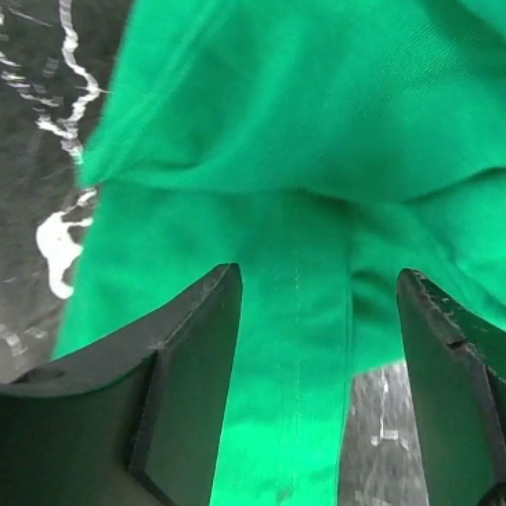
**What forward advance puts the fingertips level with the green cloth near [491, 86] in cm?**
2.8 cm

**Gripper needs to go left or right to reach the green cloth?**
Right

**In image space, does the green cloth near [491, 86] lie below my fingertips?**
No

